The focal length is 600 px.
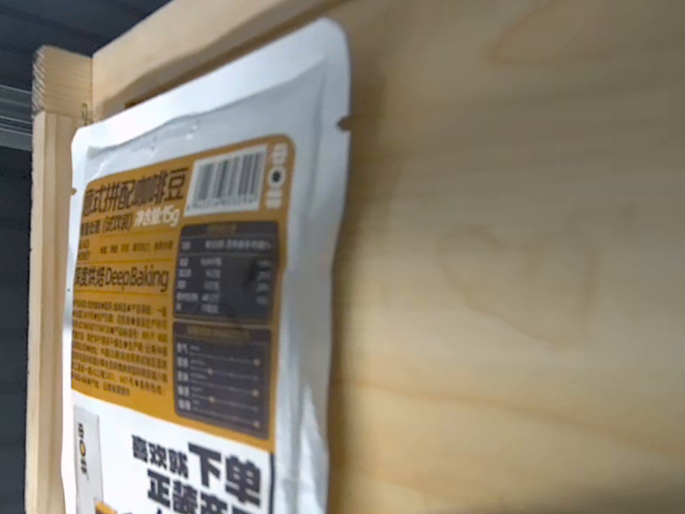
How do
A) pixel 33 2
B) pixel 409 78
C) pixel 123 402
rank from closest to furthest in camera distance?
pixel 409 78 < pixel 123 402 < pixel 33 2

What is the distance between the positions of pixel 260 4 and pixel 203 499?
96mm

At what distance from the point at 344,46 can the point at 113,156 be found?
66 mm

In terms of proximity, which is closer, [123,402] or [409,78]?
[409,78]

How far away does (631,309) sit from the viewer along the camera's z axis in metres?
0.092

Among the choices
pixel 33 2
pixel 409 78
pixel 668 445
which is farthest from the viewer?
pixel 33 2

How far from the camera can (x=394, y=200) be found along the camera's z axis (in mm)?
111

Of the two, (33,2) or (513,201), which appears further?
(33,2)

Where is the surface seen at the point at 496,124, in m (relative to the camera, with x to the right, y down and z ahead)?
(0.021, -0.018, 0.104)

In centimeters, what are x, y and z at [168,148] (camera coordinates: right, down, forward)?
(-4.0, -2.3, 13.4)

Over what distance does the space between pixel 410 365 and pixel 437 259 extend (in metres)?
0.017

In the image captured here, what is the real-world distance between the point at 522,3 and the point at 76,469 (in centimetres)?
13.6

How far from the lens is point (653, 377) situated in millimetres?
90

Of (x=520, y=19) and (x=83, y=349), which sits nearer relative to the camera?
(x=520, y=19)

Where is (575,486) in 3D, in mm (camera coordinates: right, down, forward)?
(30, 30, 93)

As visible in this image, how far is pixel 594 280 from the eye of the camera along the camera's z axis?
9.5 cm

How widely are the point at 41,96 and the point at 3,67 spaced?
50.3cm

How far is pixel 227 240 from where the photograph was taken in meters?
0.119

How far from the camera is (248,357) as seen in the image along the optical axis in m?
0.113

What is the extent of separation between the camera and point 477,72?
4.17 inches

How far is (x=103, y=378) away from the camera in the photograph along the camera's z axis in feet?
0.457

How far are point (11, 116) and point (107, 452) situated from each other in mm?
597

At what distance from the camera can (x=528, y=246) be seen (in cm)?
9.9
